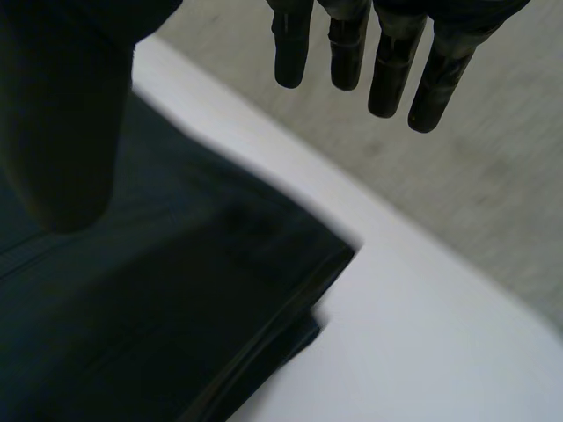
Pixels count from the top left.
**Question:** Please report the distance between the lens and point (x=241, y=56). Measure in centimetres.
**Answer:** 70.5 centimetres

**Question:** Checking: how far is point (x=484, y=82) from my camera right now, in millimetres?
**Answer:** 545 millimetres

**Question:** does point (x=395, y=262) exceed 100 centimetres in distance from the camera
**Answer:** no

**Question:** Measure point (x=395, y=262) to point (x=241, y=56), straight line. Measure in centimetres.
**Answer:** 50.2 centimetres

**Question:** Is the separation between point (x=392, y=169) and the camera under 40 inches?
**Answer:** yes

